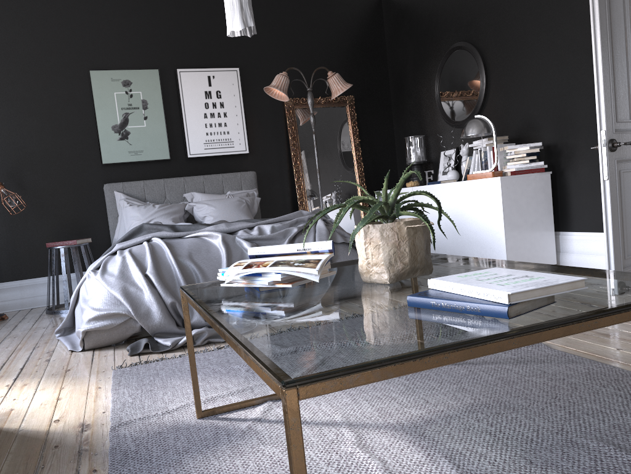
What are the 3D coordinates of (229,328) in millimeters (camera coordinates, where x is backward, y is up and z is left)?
(-1346, -197, 212)

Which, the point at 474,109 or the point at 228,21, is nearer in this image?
the point at 228,21

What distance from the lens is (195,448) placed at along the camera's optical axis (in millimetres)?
1993

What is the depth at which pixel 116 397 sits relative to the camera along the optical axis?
267 cm

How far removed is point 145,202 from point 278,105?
210 cm

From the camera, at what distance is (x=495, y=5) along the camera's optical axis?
5.43 metres

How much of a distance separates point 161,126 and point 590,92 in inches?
179

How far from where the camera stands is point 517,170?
4.85m

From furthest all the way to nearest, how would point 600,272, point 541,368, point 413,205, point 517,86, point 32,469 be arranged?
point 517,86 > point 541,368 > point 32,469 > point 413,205 > point 600,272

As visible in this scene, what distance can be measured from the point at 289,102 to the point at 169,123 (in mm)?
1529

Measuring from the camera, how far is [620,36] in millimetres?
3394

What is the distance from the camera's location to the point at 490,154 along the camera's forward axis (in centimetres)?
529

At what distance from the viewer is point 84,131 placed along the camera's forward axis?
624 cm

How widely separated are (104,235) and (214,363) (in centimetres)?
388

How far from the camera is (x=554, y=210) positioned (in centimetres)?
507

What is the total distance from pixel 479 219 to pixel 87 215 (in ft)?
14.2

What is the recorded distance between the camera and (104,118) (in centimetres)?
626

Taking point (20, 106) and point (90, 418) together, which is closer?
point (90, 418)

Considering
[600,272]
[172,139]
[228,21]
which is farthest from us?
[172,139]

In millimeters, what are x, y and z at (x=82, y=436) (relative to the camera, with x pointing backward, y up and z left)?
(-2248, -773, 957)

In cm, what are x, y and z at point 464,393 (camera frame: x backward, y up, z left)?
(-224, -60, -61)

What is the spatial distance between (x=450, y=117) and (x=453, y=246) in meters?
1.70

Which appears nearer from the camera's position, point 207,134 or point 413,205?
point 413,205
